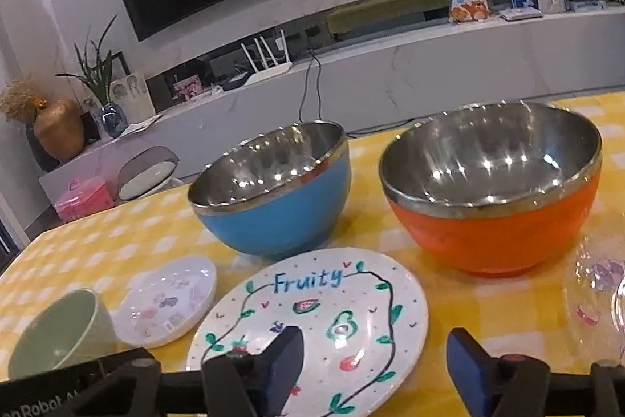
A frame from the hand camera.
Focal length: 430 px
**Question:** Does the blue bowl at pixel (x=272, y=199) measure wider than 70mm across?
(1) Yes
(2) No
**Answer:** (1)

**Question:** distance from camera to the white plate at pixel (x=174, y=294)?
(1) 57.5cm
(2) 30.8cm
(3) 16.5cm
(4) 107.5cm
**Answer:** (2)

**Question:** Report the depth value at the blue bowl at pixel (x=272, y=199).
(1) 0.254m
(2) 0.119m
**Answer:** (1)

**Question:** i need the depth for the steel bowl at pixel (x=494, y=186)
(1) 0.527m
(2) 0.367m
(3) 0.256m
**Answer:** (3)

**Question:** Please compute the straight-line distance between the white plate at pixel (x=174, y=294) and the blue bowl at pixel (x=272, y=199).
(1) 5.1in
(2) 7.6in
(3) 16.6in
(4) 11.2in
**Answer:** (1)

